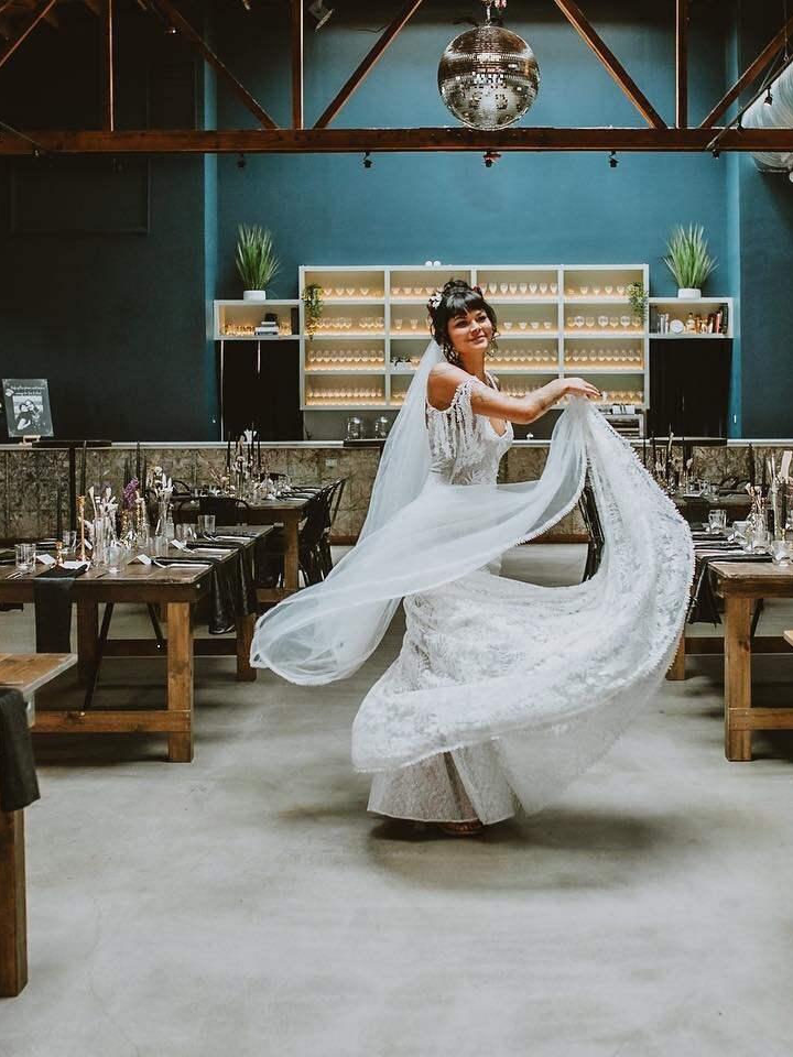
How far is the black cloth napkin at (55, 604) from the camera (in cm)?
498.8
